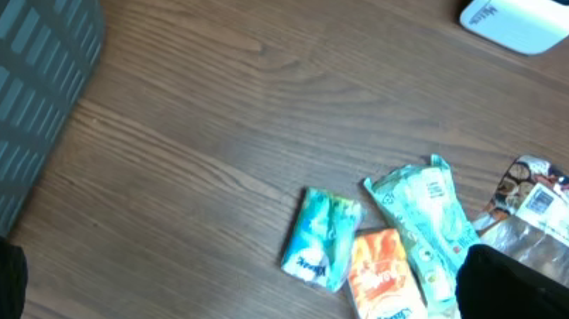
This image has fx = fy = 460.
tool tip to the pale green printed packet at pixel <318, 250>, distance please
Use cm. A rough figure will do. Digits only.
31

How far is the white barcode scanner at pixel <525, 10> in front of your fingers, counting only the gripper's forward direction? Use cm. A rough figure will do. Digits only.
34

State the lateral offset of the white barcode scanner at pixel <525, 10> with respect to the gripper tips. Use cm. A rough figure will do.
right: 26

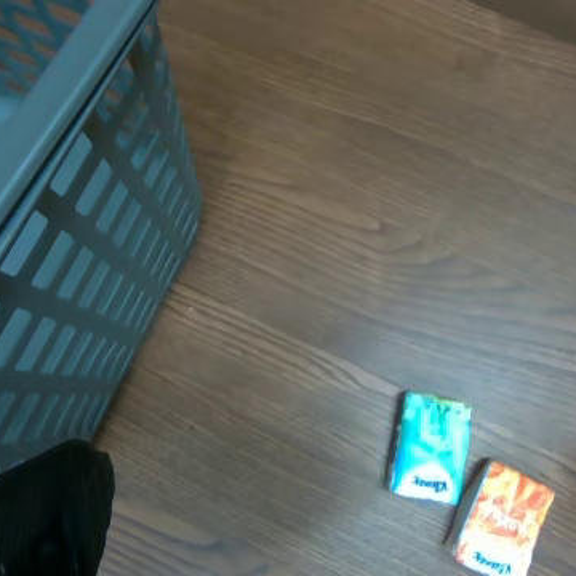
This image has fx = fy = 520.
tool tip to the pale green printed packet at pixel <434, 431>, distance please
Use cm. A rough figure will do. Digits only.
31

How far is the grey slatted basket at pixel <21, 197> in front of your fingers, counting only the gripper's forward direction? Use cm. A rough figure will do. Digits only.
9

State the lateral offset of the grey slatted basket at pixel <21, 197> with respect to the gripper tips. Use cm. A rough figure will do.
left: 10

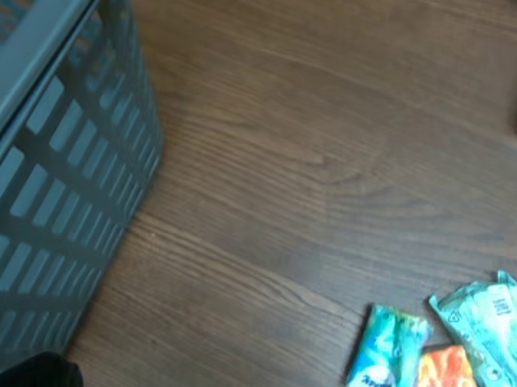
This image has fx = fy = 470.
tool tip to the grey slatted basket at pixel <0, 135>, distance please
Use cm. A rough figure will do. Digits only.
14

